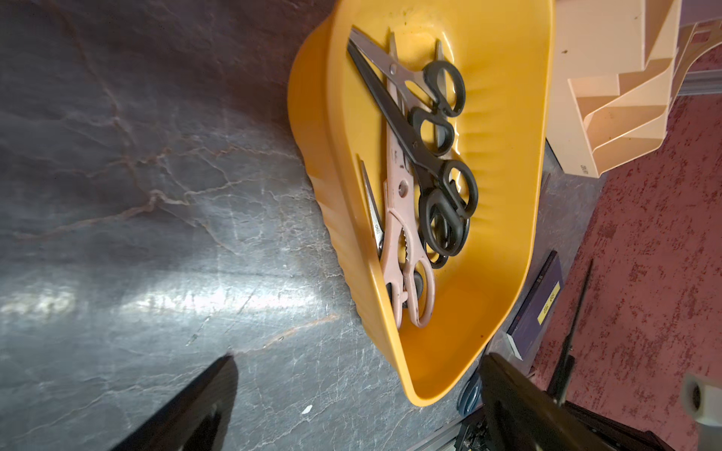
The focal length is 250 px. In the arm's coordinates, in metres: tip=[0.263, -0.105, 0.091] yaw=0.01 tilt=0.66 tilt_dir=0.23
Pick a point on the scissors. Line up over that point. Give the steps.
Scissors: pixel (442, 204)
Where the gripper would land: (279, 275)
Gap right in the picture ≈ 0.122 m
Gap up in the picture ≈ 0.028 m
Picture right, in the arm's axes = (cos(yaw), sin(yaw)) = (cos(0.01), sin(0.01)) = (1.000, 0.010)
Picture up, in the arm's axes = (-sin(yaw), cos(yaw)) = (-0.010, 1.000)
Move = gap right · picture right + gap up · picture up = 0.122 · (1.000, 0.010) + 0.028 · (-0.010, 1.000) = (0.122, 0.029) m
Goal = tip + move = (0.263, -0.105) + (0.122, 0.029) = (0.385, -0.076) m
Distance to move = √(0.122² + 0.029²) = 0.125 m
Already lined up (within 0.02 m)? 0.125 ≥ 0.02, so no
